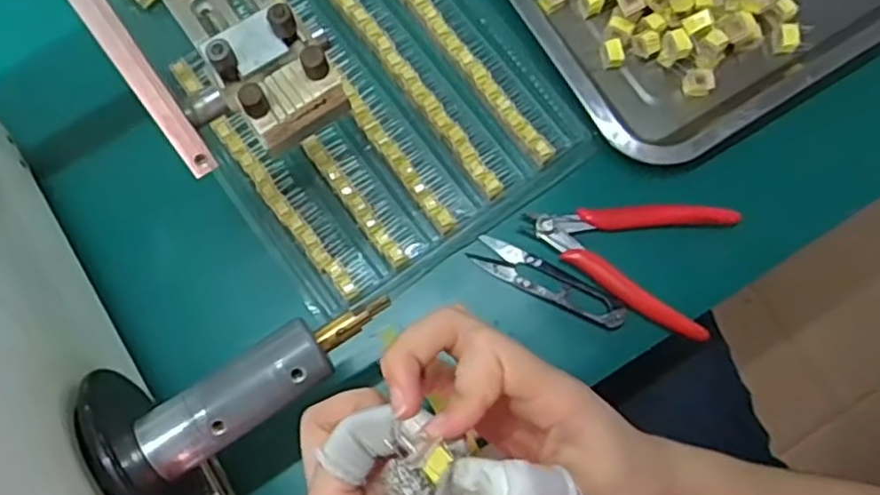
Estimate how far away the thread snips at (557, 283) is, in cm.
43.8
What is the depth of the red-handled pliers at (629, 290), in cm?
43.7
